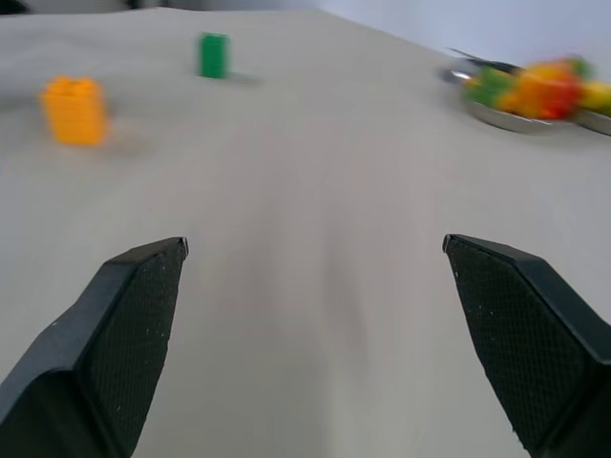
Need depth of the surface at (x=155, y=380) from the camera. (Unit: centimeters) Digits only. 7.7
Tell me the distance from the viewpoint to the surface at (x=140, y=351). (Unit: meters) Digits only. 0.072
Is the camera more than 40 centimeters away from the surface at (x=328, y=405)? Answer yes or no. no
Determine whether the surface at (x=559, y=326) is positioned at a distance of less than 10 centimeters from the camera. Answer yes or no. yes
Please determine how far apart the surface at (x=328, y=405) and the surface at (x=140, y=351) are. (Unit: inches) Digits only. 4.3
